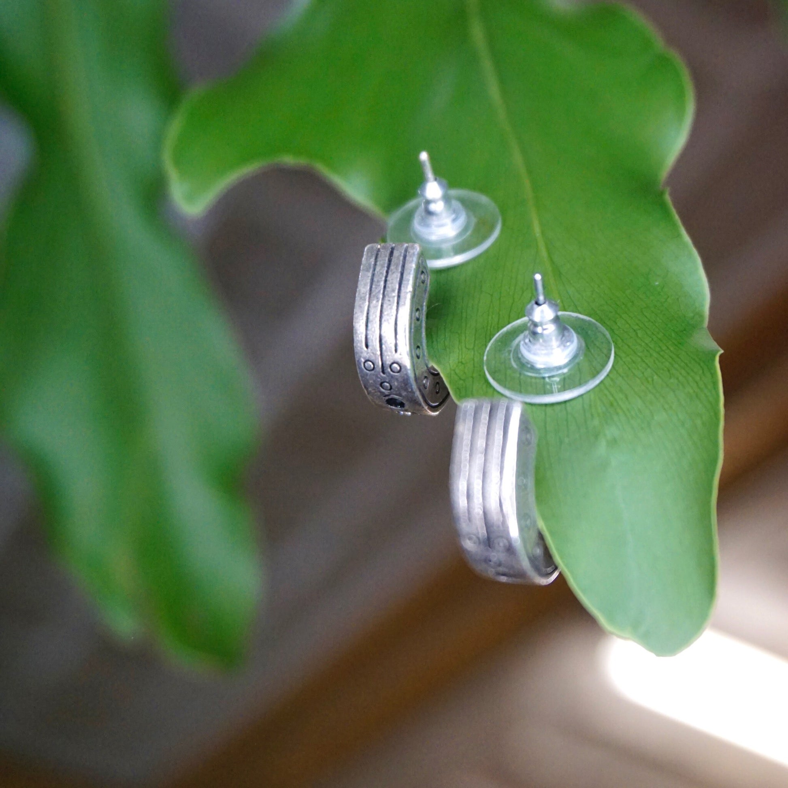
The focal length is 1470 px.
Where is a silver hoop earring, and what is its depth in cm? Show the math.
Location: (498, 493)
Endpoints: (482, 399), (512, 582)
Size in the image = √((512 − 482)² + (582 − 399)²) = 185 px
Actual size ≈ 1.5 cm
Distance from the camera = focal length × actual size / size in the image = 1470 × 1.5 / 185 = 11.9 cm
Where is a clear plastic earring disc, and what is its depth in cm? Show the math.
Location: (549, 378)
Endpoints: (484, 372), (612, 353)
Size in the image = √((612 − 484)² + (372 − 353)²) = 129 px
Actual size ≈ 1.1 cm
Distance from the camera = focal length × actual size / size in the image = 1470 × 1.1 / 129 = 12.5 cm
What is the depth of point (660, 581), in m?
0.116
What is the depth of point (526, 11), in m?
0.158
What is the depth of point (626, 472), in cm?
11.9
